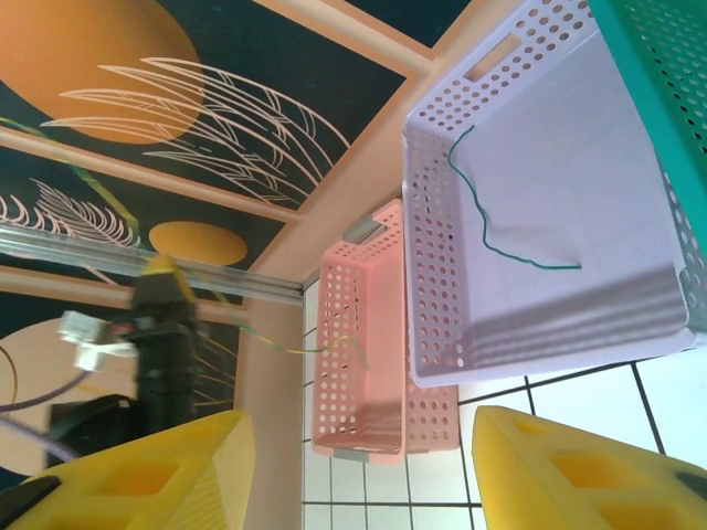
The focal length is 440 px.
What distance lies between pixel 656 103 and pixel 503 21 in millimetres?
224

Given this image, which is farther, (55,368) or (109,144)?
(55,368)

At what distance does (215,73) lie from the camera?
0.486m

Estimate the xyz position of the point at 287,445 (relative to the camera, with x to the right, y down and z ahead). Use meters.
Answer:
(-0.127, 0.341, 0.842)

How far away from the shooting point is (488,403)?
0.448 meters

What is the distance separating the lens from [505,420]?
0.081 meters

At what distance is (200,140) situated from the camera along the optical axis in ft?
1.900

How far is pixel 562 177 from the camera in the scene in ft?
1.376

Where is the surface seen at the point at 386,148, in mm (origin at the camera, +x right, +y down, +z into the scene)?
(45, -167, 603)

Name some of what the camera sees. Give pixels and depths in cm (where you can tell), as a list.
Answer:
- dark cable (484, 215)
- lilac basket (424, 276): 47.8 cm

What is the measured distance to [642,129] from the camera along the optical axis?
0.360m

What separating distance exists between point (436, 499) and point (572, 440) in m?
0.471

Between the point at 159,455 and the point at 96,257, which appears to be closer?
the point at 159,455

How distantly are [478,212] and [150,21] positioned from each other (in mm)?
400

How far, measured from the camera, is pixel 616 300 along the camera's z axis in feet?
1.157

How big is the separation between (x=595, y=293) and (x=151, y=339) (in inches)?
16.13

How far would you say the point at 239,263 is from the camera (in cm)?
89.8

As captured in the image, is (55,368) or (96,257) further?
(96,257)
